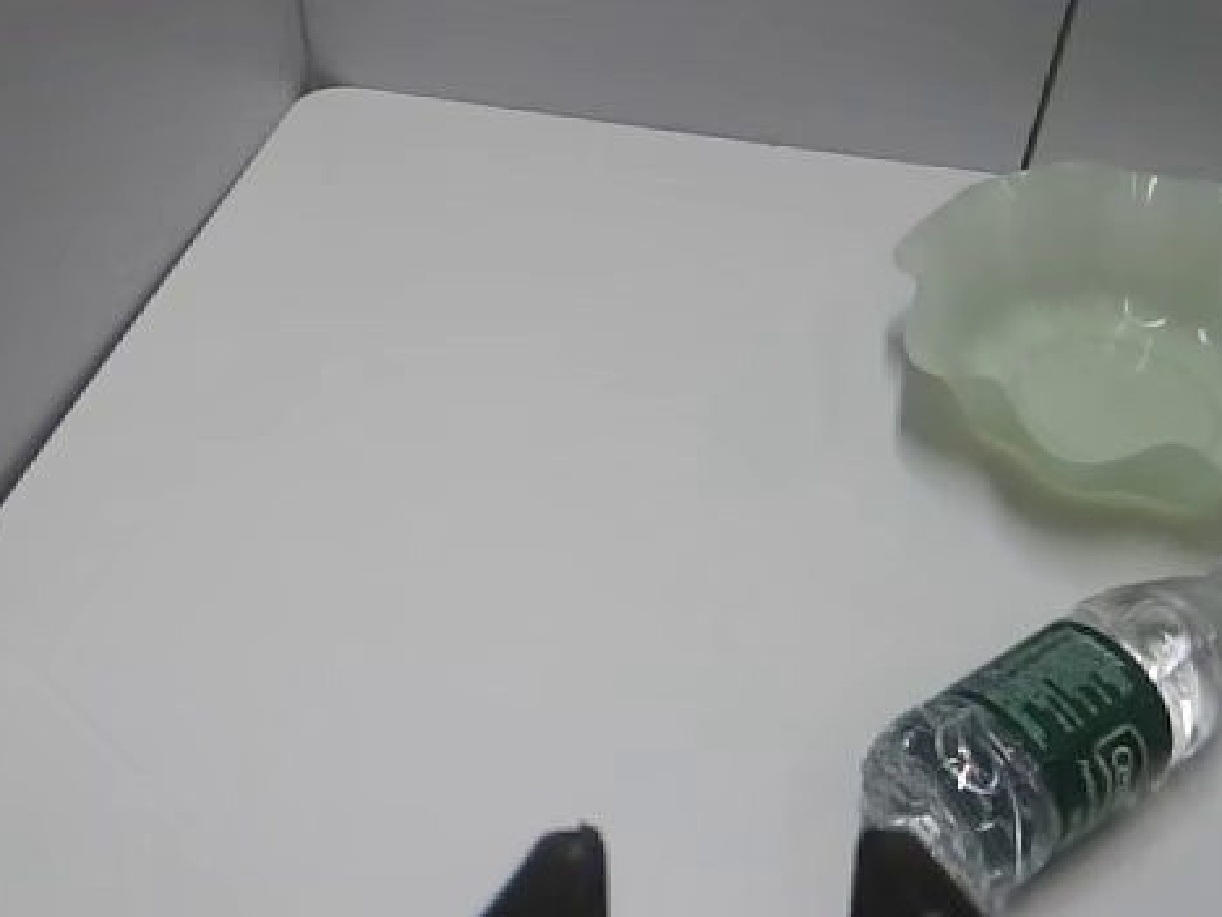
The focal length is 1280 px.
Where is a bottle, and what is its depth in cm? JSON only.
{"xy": [1071, 727], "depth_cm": 36.4}
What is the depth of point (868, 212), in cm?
66.5
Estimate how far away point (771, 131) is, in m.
0.70
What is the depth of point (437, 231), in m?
0.62
